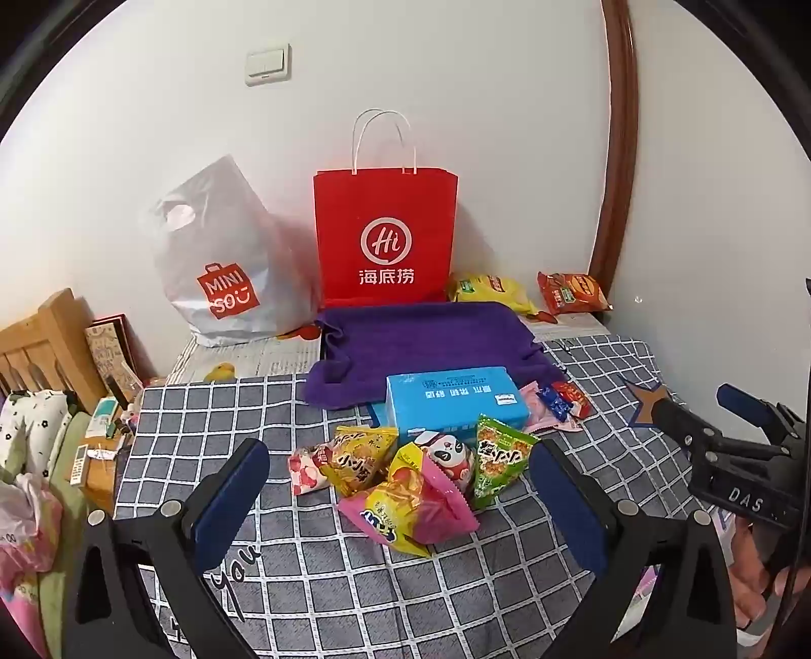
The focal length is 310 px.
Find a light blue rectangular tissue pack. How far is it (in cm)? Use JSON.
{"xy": [443, 401], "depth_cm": 33.7}
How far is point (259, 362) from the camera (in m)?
0.473
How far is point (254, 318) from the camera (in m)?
0.485
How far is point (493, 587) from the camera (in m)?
0.219
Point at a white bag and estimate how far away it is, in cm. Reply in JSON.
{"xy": [223, 259], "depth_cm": 40.6}
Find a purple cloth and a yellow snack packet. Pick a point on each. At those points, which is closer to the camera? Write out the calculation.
Purple cloth: at (367, 344), depth ≈ 51.1 cm
Yellow snack packet: at (361, 449), depth ≈ 28.2 cm
Compare the depths: 28.2 < 51.1
Closer: yellow snack packet
